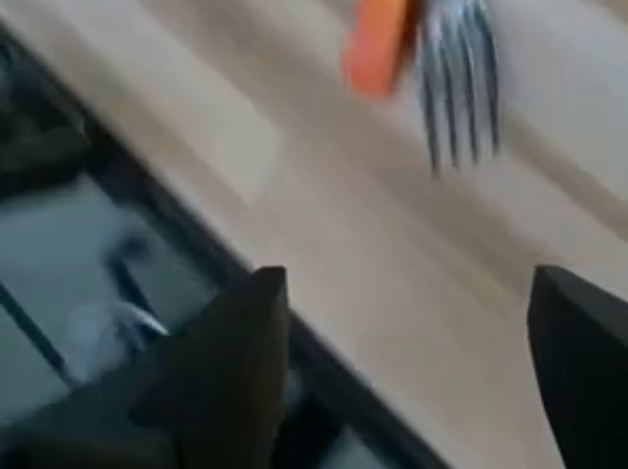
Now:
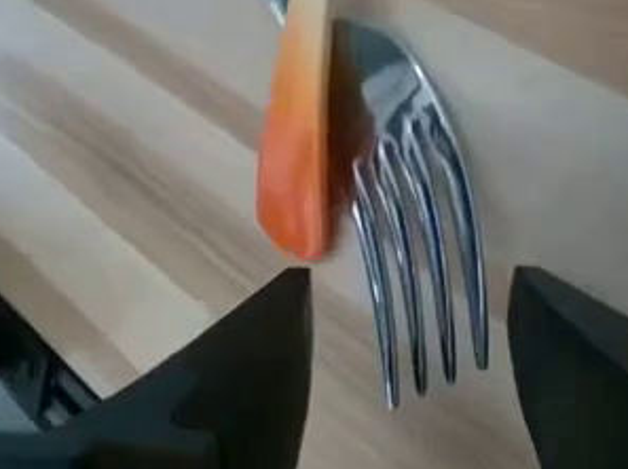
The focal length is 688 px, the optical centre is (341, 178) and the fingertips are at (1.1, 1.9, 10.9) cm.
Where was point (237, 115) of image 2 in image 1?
out of view
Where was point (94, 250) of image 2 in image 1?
[193, 86]
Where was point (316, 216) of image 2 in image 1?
[388, 67]
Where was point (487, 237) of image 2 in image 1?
[505, 91]
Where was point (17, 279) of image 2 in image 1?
[121, 106]
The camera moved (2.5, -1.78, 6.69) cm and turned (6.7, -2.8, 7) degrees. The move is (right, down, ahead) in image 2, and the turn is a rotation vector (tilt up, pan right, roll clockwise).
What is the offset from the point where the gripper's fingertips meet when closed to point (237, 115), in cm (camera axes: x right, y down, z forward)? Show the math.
In image 1: out of view, so can't triangulate
Estimated depth ≈ 14.5 cm
Right of the camera = (x - centre x) * depth / focal length = (237 - 341) * 14.5 / 688 = -2.2 cm
Down from the camera = (y - centre y) * depth / focal length = (115 - 178) * 14.5 / 688 = -1.3 cm
Offset = (right, down, depth) - fingertips = (-2.2, -1.3, 14.5) - (1.1, 1.9, 10.9) = (-3.3, -3.2, 3.6) cm
Between the fingers? no
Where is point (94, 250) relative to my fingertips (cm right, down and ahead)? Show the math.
In image 1: (193, 86)
Lens distortion: small
With the camera's turn undone = (193, 86) rotated by (-6.7, 2.8, -7) degrees = (224, 184)
Disparity in x = 224 - 94 = 130 px
Pixels from centre = 224 - 341 = -117 px
Depth = (focal length * move right - pixels from centre * move ahead) / disparity = (688 * 2.5 - (-117) * 6.69) / 130 = (1720 - (-782.73)) / 130 = 2502.73 / 130 = 19.3 cm
Right of the camera = (x - centre x) * depth / focal length = (94 - 341) * 19.3 / 688 = -6.9 cm
Down from the camera = (y - centre y) * depth / focal length = (250 - 178) * 19.3 / 688 = 2.0 cm
Offset = (right, down, depth) - fingertips = (-6.9, 2.0, 19.3) - (1.1, 1.9, 10.9) = (-8.0, 0.1, 8.4) cm
Between the fingers? no
